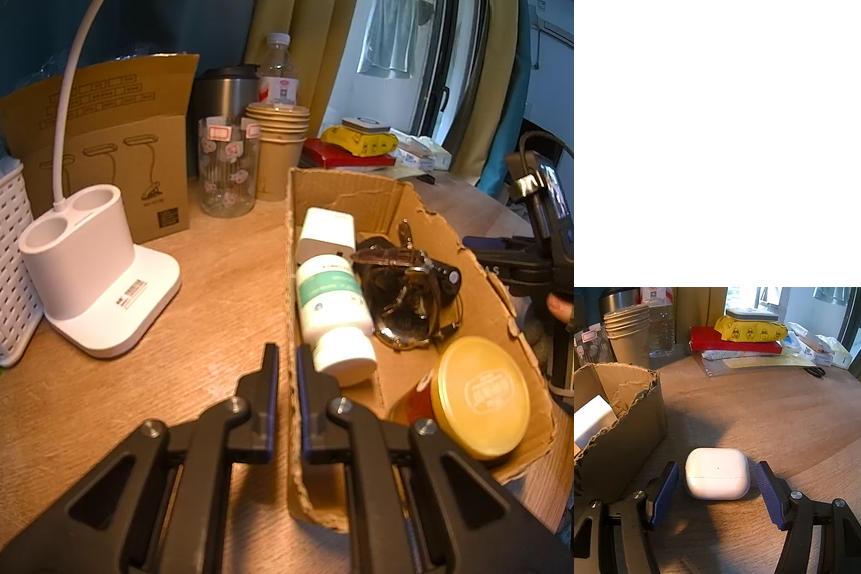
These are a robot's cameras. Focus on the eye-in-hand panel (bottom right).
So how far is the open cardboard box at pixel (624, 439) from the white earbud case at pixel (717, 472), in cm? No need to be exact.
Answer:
7cm.
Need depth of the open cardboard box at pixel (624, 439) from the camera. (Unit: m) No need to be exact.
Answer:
0.10m.
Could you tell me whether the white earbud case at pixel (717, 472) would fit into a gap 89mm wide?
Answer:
Yes.
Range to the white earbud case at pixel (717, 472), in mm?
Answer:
114mm.
